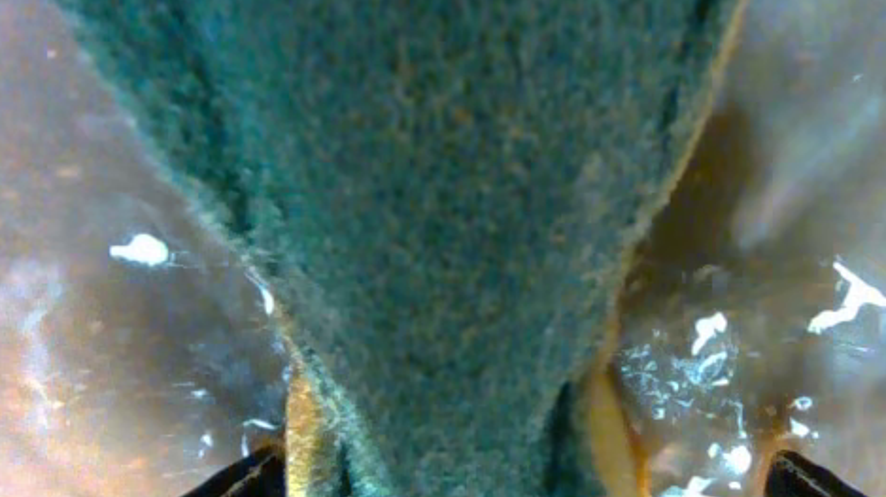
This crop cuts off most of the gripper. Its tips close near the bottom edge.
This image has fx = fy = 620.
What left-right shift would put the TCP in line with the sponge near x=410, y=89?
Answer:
Left 10 mm.
